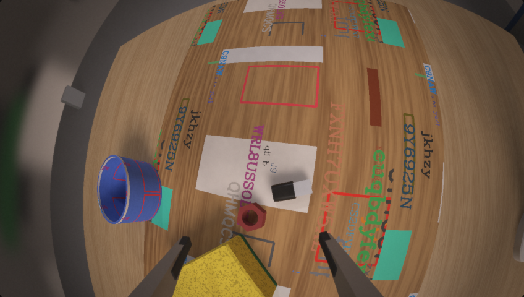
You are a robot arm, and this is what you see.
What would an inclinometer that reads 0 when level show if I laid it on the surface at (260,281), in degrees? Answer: 90
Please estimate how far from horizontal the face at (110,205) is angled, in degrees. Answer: 89
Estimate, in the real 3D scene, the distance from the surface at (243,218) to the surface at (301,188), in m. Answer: 0.07
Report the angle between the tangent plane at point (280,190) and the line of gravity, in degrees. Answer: 88
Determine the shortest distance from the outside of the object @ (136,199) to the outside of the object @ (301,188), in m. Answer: 0.15
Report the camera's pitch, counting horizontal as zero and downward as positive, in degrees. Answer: 71
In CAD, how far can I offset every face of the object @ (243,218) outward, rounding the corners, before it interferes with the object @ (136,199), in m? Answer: 0.12
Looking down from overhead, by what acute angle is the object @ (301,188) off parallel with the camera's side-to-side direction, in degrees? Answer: 10
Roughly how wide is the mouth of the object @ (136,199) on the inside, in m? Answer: 0.08
